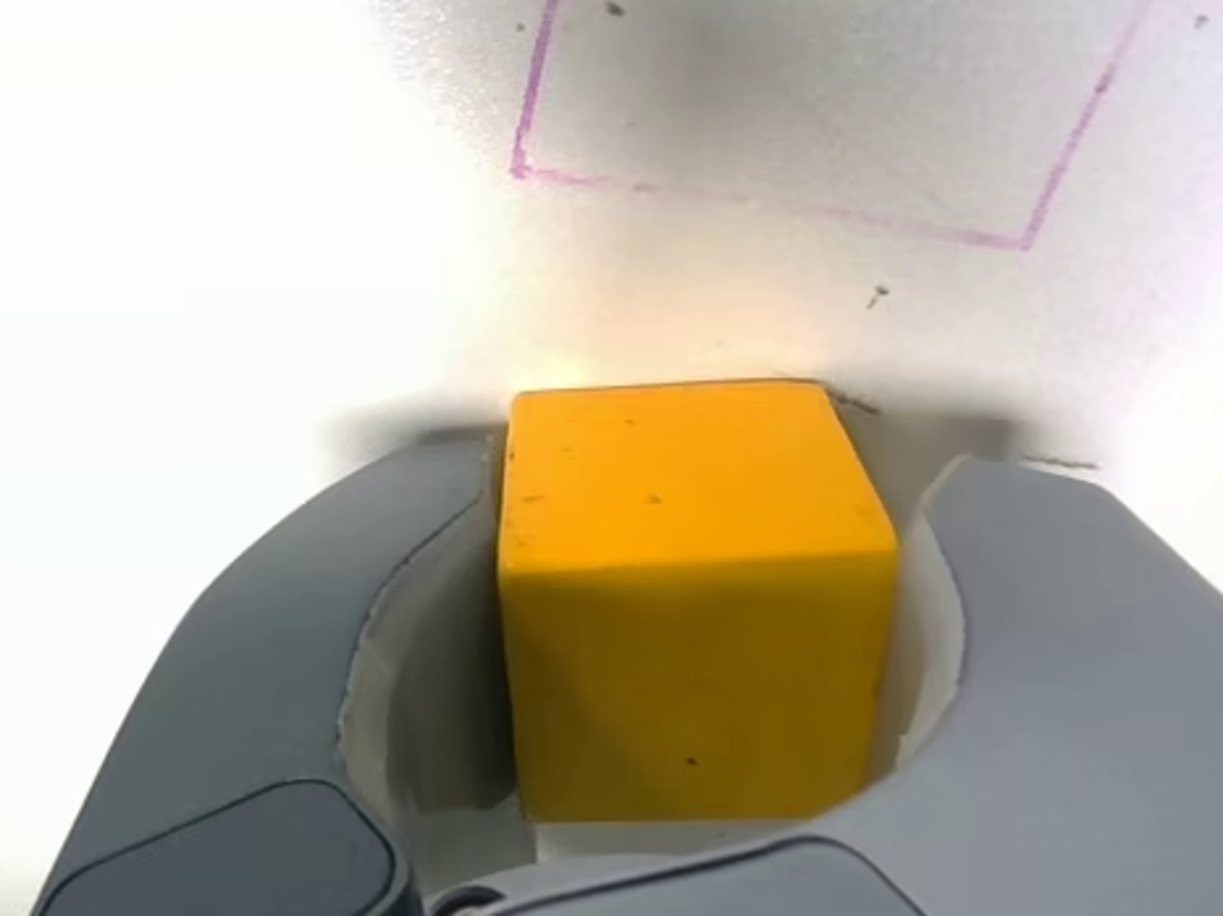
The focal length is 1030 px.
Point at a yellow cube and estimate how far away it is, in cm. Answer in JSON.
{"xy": [691, 610], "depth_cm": 10.3}
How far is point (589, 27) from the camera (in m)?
0.111
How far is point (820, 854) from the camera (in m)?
0.064
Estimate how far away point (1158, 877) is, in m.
0.061
